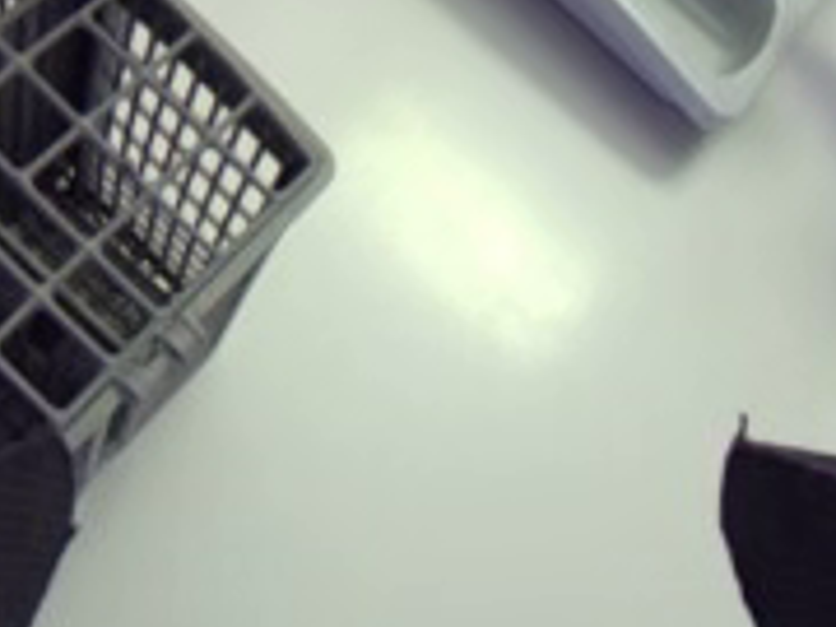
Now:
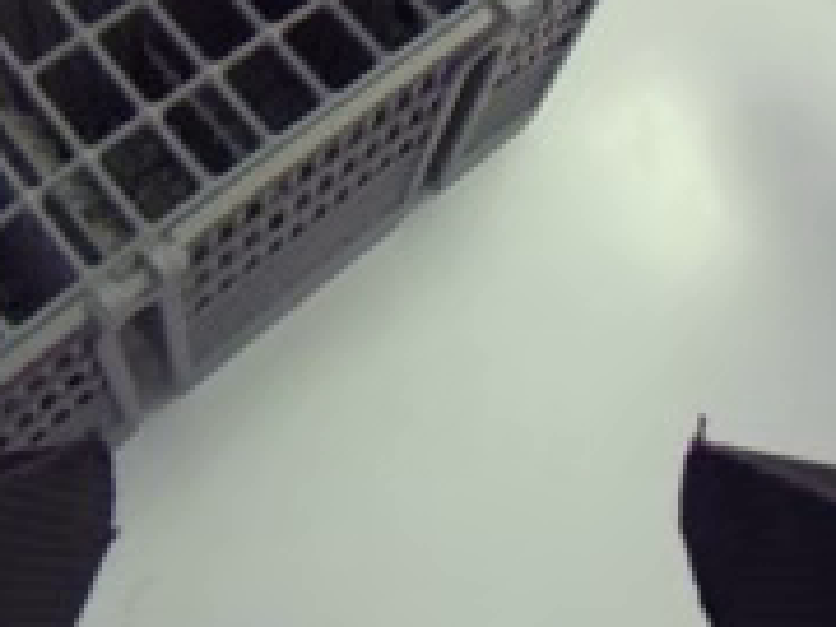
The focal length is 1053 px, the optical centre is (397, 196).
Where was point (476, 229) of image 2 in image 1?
[167, 480]
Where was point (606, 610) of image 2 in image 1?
out of view
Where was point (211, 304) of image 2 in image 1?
out of view
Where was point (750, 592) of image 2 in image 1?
on the gripper
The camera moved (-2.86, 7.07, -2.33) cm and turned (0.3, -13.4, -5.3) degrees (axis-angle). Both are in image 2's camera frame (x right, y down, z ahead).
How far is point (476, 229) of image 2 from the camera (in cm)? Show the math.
Same point in image 1: (167, 480)
Lens distortion: too large to triangulate
Depth by eye ≈ 32.6 cm
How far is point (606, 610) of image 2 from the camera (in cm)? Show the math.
Same point in image 1: out of view, so can't triangulate
Depth by eye ≈ 28.2 cm
